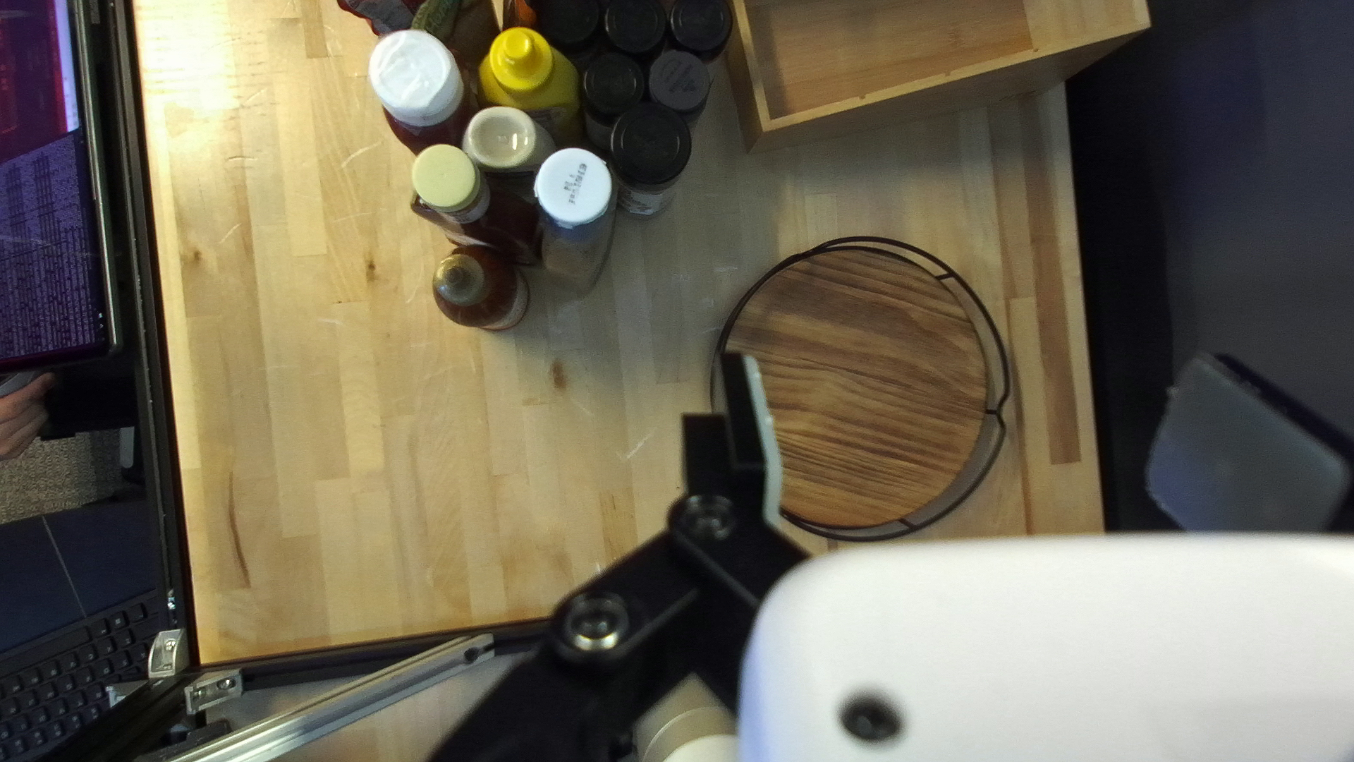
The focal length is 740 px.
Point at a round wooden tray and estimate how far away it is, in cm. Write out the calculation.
Position in the image: (857, 331)
Endpoints: (822, 247), (928, 522)
Size in pixels = √((928 − 822)² + (522 − 247)²) = 295 px
Real size ≈ 24.8 cm
Distance = focal length × real size / size in pixels = 740 × 24.8 / 295 = 62.2 cm
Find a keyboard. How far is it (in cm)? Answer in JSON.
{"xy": [58, 676], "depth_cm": 75.2}
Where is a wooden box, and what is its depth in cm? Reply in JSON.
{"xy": [843, 64], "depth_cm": 62.3}
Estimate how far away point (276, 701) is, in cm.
58.6
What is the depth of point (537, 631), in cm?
60.0
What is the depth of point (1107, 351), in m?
0.843
